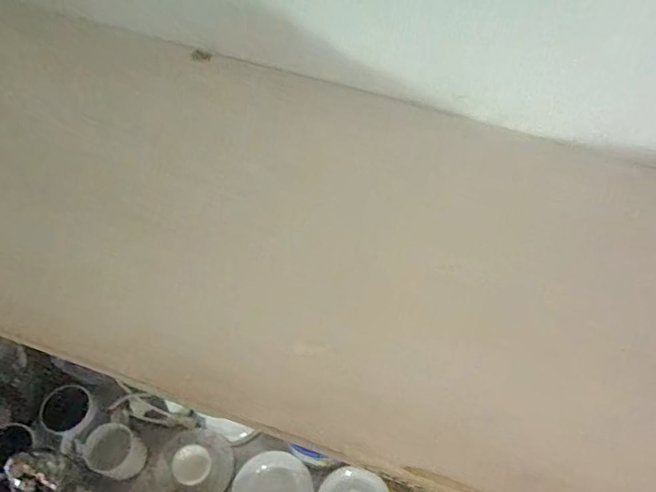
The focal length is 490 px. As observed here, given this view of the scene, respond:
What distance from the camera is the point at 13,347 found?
93.7 cm

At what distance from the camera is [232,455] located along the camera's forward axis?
3.192 feet

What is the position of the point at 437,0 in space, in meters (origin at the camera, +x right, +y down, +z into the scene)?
(0.154, -0.342, 0.714)

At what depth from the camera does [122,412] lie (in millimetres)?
947

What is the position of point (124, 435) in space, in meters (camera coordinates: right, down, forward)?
(-0.404, 0.378, 0.945)

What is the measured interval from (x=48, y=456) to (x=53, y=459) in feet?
0.036

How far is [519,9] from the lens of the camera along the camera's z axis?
70.0cm

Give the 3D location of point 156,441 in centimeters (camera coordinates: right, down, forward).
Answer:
(-35.3, 40.4, 97.7)

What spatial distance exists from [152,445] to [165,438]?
0.088 feet

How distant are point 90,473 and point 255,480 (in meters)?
0.313

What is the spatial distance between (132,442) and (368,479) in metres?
0.473

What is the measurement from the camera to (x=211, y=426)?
993 millimetres

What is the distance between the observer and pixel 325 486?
897 millimetres

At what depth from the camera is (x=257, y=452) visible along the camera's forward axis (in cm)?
99.0

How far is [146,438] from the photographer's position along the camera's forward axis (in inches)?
38.08

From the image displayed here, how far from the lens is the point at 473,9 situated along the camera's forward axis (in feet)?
2.326
